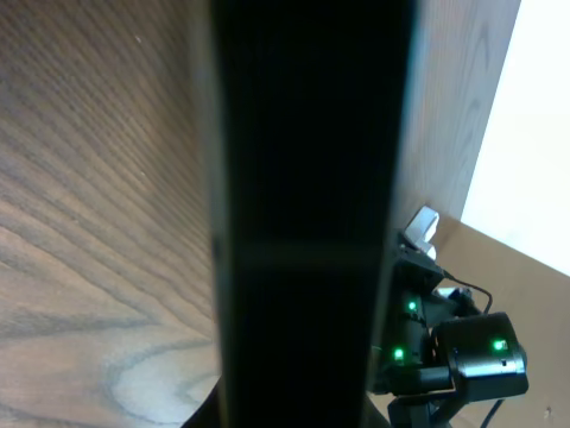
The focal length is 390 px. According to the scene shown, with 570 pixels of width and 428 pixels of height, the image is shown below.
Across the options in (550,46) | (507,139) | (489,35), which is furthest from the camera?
(507,139)

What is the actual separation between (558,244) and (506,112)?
38.6 cm

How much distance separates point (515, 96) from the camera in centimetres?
60.6

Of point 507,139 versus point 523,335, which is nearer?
point 507,139

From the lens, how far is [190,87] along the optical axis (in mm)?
174

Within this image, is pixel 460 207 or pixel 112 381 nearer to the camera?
pixel 112 381

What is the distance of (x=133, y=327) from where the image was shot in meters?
0.23

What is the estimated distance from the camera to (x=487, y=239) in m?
1.00

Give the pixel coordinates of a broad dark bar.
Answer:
(305, 214)

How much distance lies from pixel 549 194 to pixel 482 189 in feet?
0.49

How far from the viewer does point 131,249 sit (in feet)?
0.64

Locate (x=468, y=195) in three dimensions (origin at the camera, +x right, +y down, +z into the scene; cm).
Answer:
(44.3, -4.5, 92.3)

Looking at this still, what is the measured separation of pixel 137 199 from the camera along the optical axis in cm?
18.3

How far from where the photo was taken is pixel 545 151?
2.153ft

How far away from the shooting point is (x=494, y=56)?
0.51 metres

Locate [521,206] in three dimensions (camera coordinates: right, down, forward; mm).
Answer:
(511, -17, 821)

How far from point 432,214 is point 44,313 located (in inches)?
22.08

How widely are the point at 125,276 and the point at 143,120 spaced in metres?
0.09
